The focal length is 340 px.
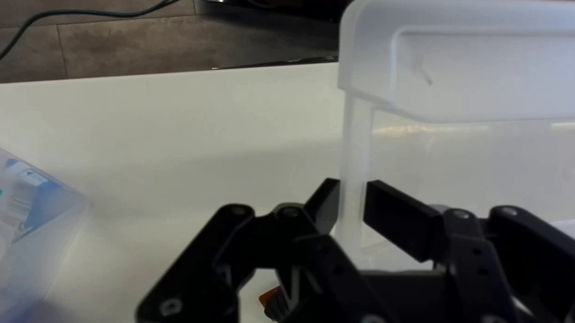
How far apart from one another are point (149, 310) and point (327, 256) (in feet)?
0.153

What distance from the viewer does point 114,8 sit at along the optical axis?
1138 millimetres

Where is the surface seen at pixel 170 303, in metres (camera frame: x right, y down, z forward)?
(-0.028, 0.035, 0.082)

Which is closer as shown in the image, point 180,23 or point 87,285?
point 87,285

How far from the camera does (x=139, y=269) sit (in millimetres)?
345

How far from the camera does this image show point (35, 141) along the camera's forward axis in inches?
12.67

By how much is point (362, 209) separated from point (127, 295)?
29.8 cm

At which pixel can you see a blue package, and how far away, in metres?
(48, 197), 0.319 metres

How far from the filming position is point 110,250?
34.1cm

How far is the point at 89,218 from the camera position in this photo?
335 mm

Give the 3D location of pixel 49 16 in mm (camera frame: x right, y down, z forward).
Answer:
(-803, -491, 1151)

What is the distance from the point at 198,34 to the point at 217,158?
37.97 inches

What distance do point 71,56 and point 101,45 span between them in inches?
4.50

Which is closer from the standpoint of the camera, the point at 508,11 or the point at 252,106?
the point at 508,11

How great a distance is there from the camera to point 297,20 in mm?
1136

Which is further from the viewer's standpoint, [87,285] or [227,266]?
[87,285]

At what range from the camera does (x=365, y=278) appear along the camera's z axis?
3.34 inches

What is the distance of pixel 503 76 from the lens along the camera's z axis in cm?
16.5
